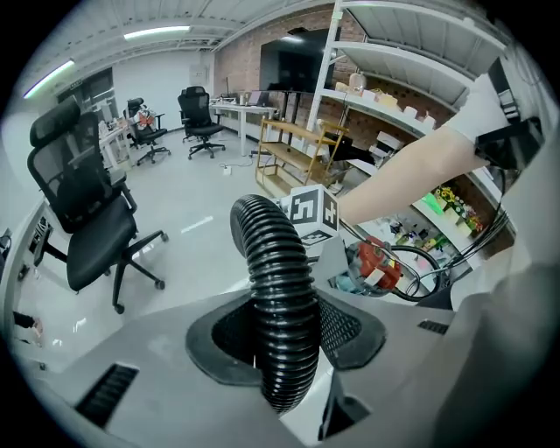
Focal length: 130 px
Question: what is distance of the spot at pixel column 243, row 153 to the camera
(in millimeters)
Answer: Its depth is about 1945 mm.

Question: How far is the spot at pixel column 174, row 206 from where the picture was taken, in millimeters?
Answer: Maybe 1088 mm.

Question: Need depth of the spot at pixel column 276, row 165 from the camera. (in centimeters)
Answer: 152 cm from the camera.

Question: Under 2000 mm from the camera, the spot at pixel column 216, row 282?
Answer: Yep

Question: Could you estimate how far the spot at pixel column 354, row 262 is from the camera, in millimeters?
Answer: It's about 544 mm away.

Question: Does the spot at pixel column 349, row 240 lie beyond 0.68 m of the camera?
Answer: Yep

